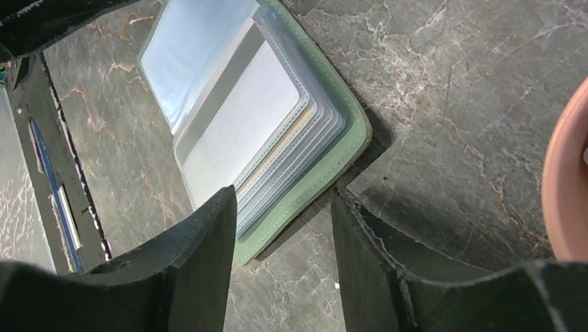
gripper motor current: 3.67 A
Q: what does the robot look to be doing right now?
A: Probably reaching to grasp the card holder
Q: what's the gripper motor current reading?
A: 3.67 A
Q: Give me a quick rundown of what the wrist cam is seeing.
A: Two dark gripper fingers are open in front of a pale green-edged card holder with clear sleeves, lying open on a mottled grey surface. Part of a pinkish-orange rounded container shows at the right edge. On the left there's a dark strip-like tray or case with a few thin items, including something blue.
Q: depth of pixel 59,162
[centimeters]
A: approx. 38.1 centimetres
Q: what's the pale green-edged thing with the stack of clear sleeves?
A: an open card holder
